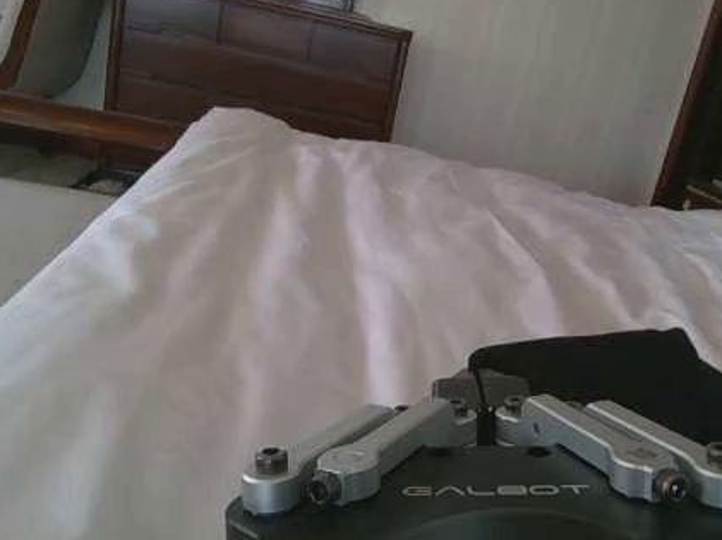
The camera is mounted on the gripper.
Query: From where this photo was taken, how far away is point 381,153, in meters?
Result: The camera is 1.275 meters from point 381,153.
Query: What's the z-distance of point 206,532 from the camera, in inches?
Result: The camera is 12.6 inches from point 206,532.
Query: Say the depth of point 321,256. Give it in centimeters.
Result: 69.4 centimeters or so.
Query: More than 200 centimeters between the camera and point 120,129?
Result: no
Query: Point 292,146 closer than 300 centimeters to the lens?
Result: yes
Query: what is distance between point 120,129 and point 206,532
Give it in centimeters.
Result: They're about 118.9 centimeters apart.
